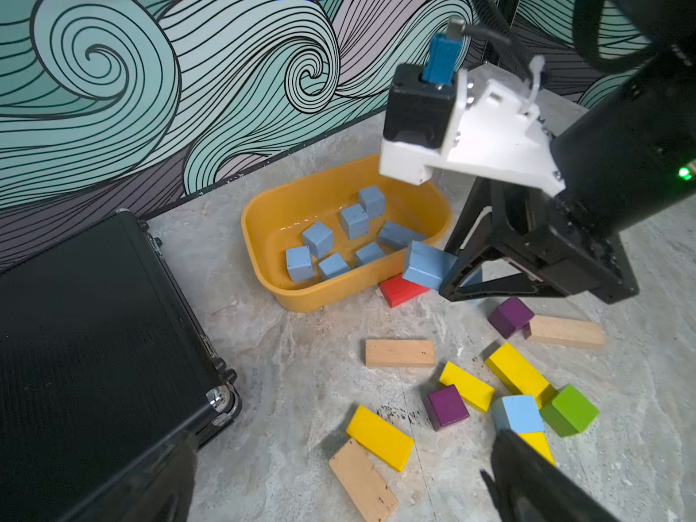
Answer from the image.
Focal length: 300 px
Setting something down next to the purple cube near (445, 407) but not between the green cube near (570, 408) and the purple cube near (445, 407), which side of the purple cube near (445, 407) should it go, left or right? left
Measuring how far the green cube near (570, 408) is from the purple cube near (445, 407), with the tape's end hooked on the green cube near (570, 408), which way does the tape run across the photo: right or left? left
